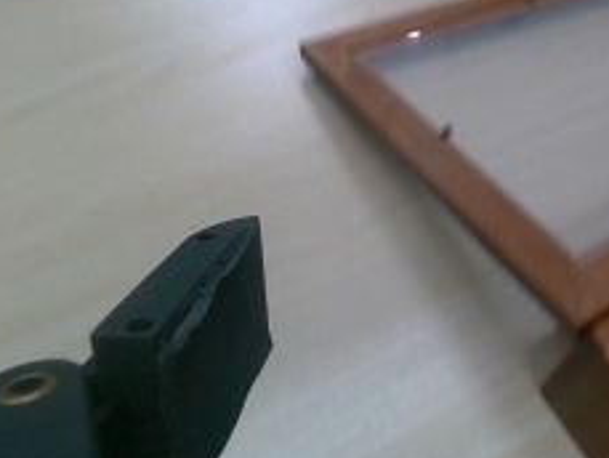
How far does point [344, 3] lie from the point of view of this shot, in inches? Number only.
13.0
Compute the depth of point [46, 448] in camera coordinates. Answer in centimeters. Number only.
5.9
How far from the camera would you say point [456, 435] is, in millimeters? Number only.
192
